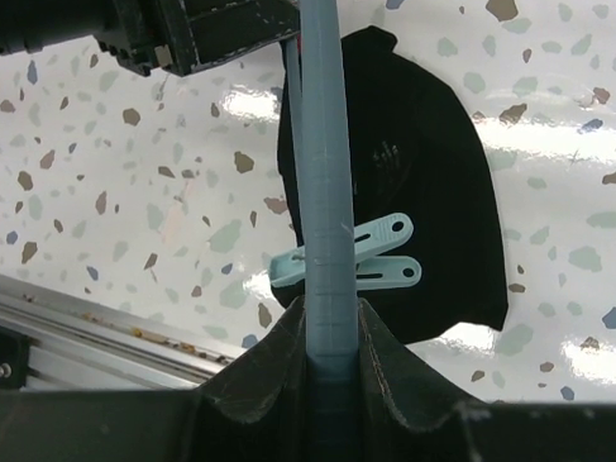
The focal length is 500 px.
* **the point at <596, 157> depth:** 29.6 centimetres
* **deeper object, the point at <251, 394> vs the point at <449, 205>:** the point at <449, 205>
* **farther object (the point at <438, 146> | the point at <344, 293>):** the point at <438, 146>
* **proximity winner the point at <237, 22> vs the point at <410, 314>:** the point at <237, 22>
